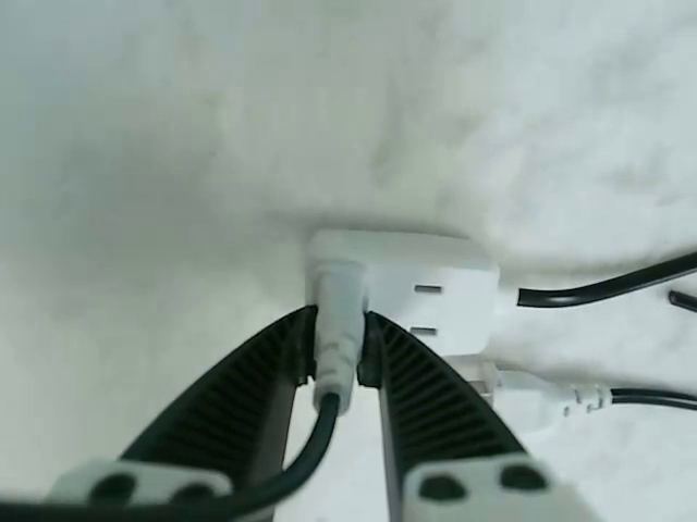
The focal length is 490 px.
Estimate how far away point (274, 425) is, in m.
0.100
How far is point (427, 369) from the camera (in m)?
0.107
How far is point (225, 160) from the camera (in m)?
0.137
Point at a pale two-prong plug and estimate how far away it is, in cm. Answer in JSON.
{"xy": [337, 326], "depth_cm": 12.3}
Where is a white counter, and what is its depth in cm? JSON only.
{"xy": [163, 131], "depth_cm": 13.4}
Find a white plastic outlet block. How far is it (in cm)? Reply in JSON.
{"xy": [437, 285], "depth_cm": 14.3}
